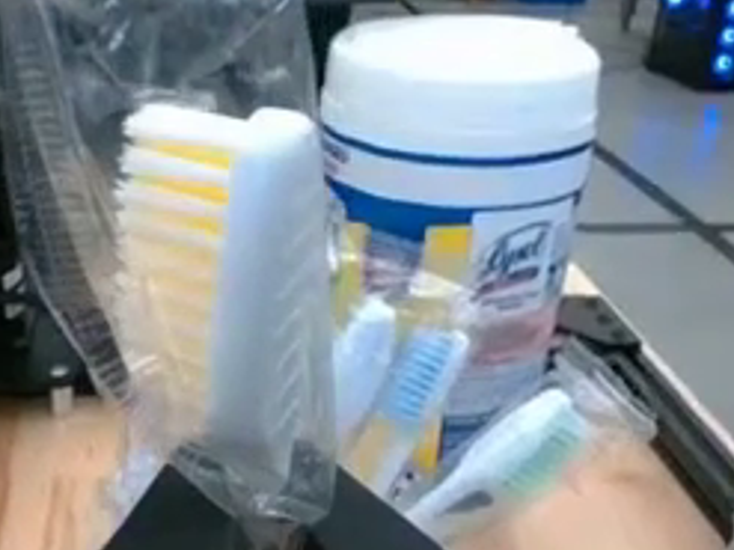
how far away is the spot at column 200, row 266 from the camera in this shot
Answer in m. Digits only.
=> 0.087
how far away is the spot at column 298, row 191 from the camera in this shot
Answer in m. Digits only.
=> 0.088
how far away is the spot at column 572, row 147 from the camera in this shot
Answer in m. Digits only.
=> 0.391
